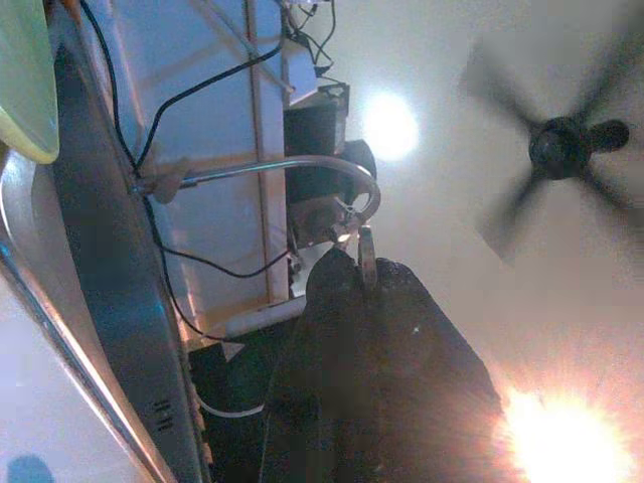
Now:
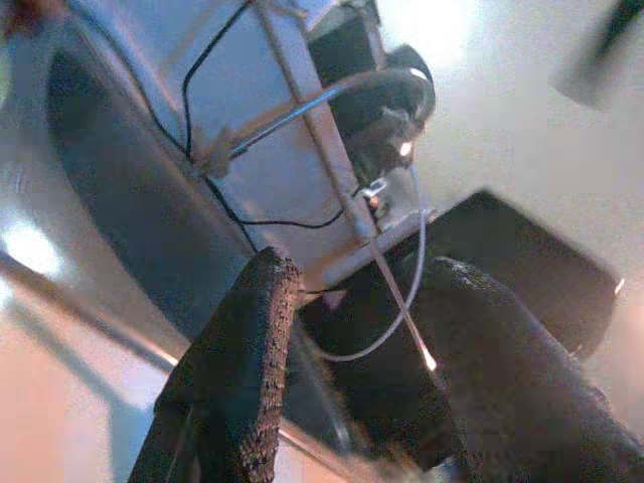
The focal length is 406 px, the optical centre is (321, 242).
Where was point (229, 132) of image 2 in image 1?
[187, 164]
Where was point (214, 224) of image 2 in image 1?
[138, 245]
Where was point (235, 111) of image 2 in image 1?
[198, 146]
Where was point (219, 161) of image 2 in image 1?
[167, 188]
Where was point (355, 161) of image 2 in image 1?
[291, 226]
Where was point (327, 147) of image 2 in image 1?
[270, 206]
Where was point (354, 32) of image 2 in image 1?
[325, 116]
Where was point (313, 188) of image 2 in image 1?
[244, 238]
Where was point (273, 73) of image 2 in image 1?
[244, 126]
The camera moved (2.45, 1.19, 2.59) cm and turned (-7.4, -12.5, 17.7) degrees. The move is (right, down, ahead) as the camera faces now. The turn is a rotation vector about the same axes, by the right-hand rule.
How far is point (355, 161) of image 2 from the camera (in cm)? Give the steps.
Match in image 1: (291, 226)
Lens distortion: small
Corrected for the turn = (291, 226) rotated by (7.4, 12.5, -17.7) degrees = (367, 170)
Parallax in x = 367 - 355 = 12 px
Pixels from centre = 367 - 321 = 46 px
Depth = (focal length × move right - pixels from centre × move ahead) / parallax = (406 × 2.45 - 46 × 2.59) / 12 = (994.7 - 119.14) / 12 = 875.56 / 12 = 73.0 cm
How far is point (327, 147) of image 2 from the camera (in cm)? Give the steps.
Match in image 1: (270, 206)
Lens distortion: small
Corrected for the turn = (270, 206) rotated by (7.4, 12.5, -17.7) degrees = (341, 157)
Parallax in x = 341 - 327 = 14 px
Pixels from centre = 341 - 321 = 20 px
Depth = (focal length × move right - pixels from centre × move ahead) / parallax = (406 × 2.45 - 20 × 2.59) / 14 = (994.7 - 51.8) / 14 = 942.9 / 14 = 67.3 cm
